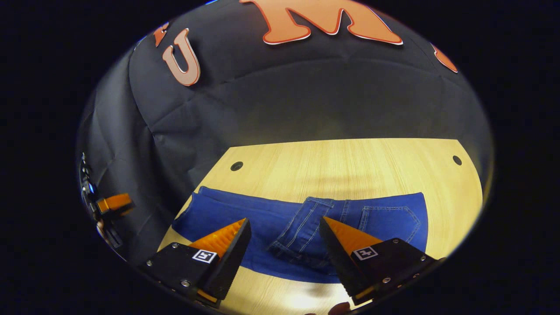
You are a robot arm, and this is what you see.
Compute the depth of the jeans at 263,219 in camera coordinates. (Unit: meters) Return JSON.
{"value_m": 0.304}
Quick one: how much further out is the wooden table at 350,166 than the spot at 359,76? (Unit: meters) Return JSON.
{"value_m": 0.120}
Has the spot at 201,103 got more than 0.2m of space between it and the camera? Return JSON.
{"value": true}
the depth at the spot at 371,181? (Unit: meters) Return JSON.
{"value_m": 0.312}
How far does the wooden table at 350,166 sit from the jeans at 263,219? (Unit: meters) Return JSON.
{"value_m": 0.292}
What distance is there between the spot at 342,187 and the spot at 376,146? (Unit: meters) Return JSON.
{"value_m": 0.216}
Work out whether the spot at 283,57 or the spot at 391,142 is the more distant one. Return JSON.
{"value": "spot at 391,142"}
How far into the scene is the spot at 342,187, counting from the camera? (Unit: meters) Return JSON.
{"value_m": 0.336}
